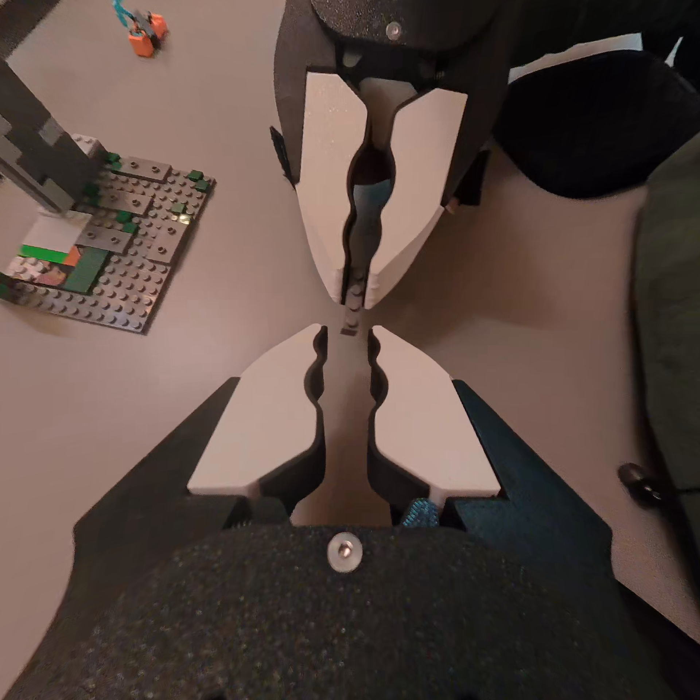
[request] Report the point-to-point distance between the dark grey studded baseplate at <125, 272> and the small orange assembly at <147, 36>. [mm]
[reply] Roughly 235mm
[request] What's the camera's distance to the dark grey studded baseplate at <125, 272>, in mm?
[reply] Roughly 193mm
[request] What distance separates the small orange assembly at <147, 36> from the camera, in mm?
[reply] Roughly 257mm
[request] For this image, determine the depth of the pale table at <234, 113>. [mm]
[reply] Roughly 246mm
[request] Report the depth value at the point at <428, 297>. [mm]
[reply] Roughly 200mm
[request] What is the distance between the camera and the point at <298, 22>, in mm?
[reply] Roughly 115mm
